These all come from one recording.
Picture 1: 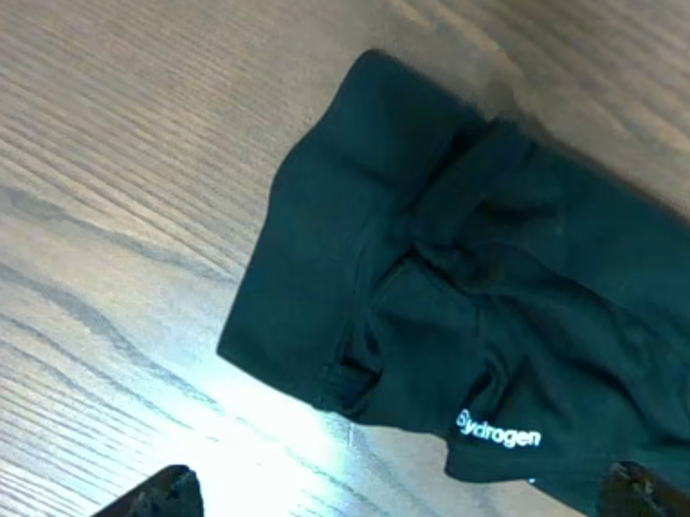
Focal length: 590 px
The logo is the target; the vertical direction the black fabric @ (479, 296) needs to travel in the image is down.
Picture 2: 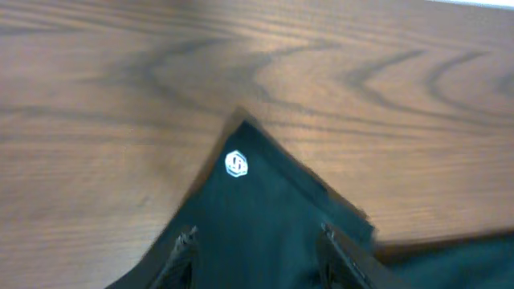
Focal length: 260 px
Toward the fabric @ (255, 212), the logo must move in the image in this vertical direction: down.
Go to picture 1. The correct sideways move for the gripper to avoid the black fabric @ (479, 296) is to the left.
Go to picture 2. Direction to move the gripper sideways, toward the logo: left.
